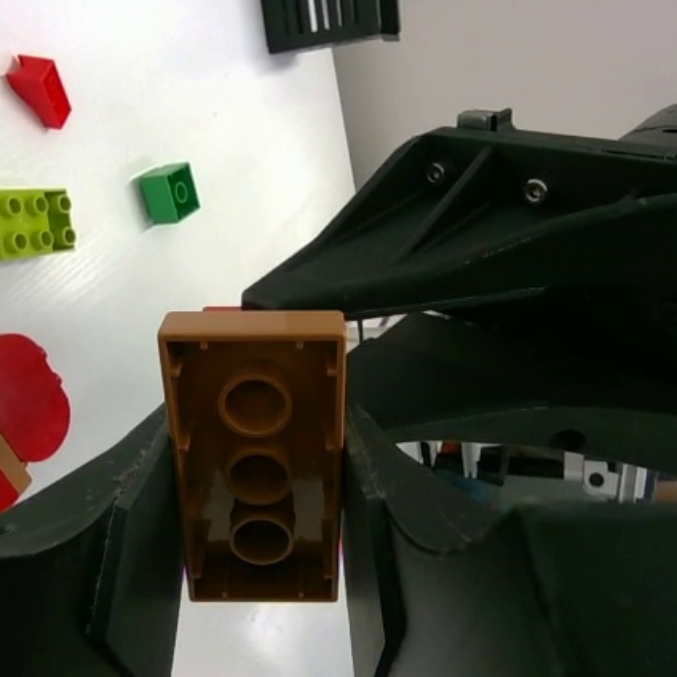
For reaching the red lego seen at (35, 82), does the green lego seen at (166, 189) go up or down in the picture?
(1) down
(2) up
=> (2) up
Is the green lego seen at (166, 189) positioned on the right or on the left of the red lego seen at (35, 82), as seen in the image?
(1) left
(2) right
=> (2) right
Is the green brick seen at (10, 222) to be moved right or left in the image to line up with the gripper, which stays still?
(1) left
(2) right
=> (2) right
relative to the green brick seen at (10, 222), is the red lego seen at (35, 82) down or up in the photo
(1) down
(2) up
=> (2) up
If the gripper travels 20 inches the way it's pointing, do its fingertips pass the point level with the green lego seen at (166, 189)?
(1) Yes
(2) No
=> (1) Yes
